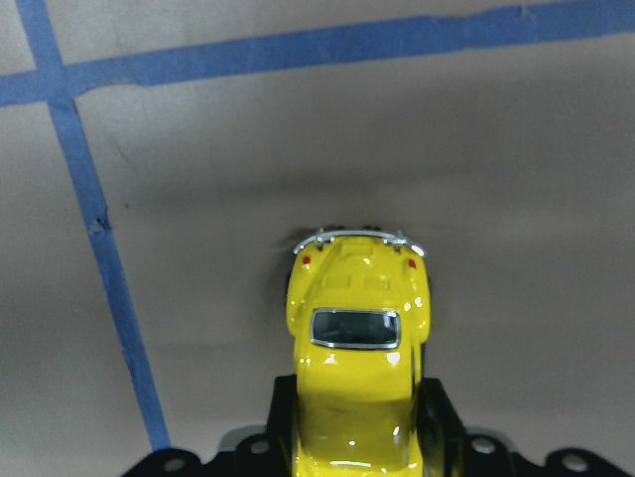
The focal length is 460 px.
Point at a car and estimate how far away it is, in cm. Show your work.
Pixel: (354, 328)
Edges: (294, 353), (422, 353)
Apparent size = 422 - 294 = 128 px
Real size ≈ 3.9 cm
Distance from the camera = focal length * real size / apparent size = 460 * 3.9 / 128 = 14.0 cm
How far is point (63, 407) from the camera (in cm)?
20.6
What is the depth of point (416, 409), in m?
0.140
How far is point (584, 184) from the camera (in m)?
0.137
